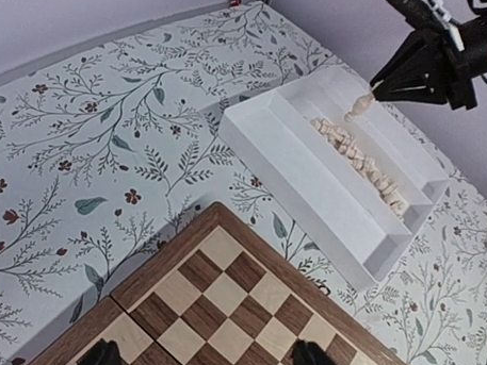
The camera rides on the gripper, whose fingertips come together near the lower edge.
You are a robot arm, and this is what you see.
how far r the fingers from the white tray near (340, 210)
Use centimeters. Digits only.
36.9
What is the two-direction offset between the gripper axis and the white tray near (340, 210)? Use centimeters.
right 16.3, then down 13.3
